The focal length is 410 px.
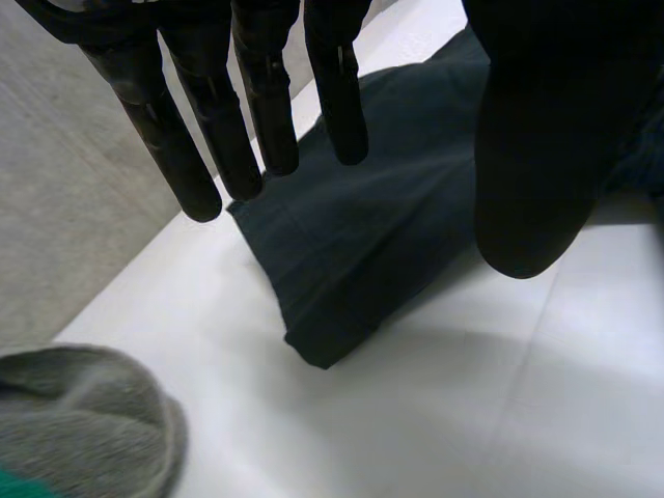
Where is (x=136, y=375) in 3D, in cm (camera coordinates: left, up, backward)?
(10.1, -6.3, -20.9)

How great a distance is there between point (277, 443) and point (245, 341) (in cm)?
8.0

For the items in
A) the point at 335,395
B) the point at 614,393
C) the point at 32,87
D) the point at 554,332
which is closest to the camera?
the point at 614,393

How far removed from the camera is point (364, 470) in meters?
0.142

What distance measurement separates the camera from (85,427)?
18.7 centimetres

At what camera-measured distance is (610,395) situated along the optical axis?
0.396 feet

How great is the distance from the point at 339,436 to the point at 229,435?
6.4 cm

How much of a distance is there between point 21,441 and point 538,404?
0.682 feet

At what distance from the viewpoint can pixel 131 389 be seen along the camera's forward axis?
20.6 centimetres

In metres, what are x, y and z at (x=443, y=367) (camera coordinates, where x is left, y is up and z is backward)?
(-0.042, -0.044, -0.155)

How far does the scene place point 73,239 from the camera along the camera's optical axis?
0.515 meters

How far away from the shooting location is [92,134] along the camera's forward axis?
0.525 m

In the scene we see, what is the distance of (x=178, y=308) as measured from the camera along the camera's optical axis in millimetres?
334

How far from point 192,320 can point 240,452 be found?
0.144 meters

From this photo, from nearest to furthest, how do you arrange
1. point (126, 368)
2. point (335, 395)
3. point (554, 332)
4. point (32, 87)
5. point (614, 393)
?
point (614, 393) < point (554, 332) < point (335, 395) < point (126, 368) < point (32, 87)

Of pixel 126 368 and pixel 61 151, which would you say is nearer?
pixel 126 368

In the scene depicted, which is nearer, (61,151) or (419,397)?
(419,397)

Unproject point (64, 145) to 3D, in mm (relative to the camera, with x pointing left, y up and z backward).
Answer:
(336, 134, -506)

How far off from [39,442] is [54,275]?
0.399 metres

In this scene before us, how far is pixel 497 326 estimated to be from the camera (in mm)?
159

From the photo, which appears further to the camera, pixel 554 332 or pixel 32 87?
pixel 32 87

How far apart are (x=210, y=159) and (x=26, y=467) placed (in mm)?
519

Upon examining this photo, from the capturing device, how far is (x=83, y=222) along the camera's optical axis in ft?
1.713
